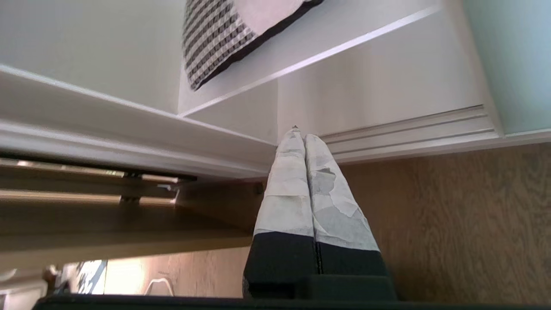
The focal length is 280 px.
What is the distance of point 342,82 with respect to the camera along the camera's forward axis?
0.98 m

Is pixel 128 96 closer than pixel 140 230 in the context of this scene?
Yes

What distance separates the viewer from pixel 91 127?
65.6 cm

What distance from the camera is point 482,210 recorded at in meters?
0.74

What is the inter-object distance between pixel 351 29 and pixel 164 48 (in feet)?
1.90

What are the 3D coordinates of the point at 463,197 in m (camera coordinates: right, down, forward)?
(0.520, 0.116, 0.768)

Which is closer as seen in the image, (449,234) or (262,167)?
(449,234)

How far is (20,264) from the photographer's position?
2.088 feet

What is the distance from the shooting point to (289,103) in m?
1.13

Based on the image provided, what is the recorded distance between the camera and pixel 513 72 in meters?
0.35

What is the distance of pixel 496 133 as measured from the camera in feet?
2.14

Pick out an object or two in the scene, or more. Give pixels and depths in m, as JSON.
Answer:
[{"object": "cushion", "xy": [220, 38], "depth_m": 0.547}]

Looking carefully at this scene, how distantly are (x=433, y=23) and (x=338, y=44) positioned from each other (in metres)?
0.52

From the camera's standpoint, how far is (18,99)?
55.9 cm

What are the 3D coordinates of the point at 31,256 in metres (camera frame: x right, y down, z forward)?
(-0.589, 0.241, 0.655)

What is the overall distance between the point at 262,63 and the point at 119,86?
38.5 cm

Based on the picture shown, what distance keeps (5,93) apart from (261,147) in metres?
0.75

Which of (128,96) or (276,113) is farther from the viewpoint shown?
(276,113)
